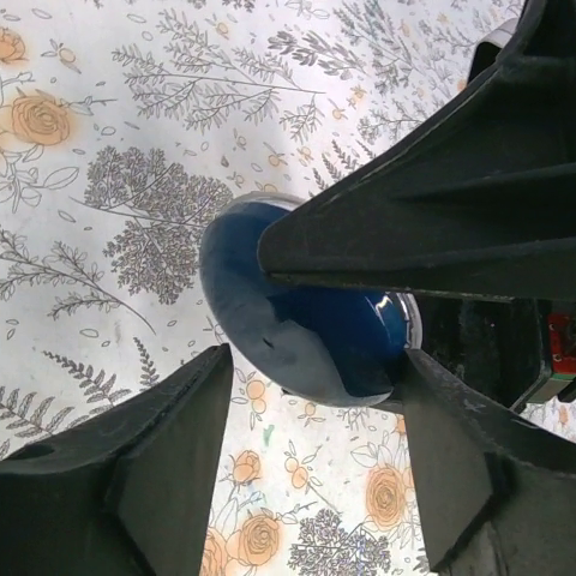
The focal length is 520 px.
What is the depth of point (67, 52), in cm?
27.4
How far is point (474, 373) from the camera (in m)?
0.188
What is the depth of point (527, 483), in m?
0.060
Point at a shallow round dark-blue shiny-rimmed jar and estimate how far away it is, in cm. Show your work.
Location: (327, 339)
Endpoints: (210, 224), (392, 382)
Apparent span = √((392 − 210)² + (382 − 224)²) = 241 px
Actual span ≈ 6.5 cm
Distance from the camera = focal length × actual span / apparent span = 520 × 6.5 / 241 = 14.0 cm
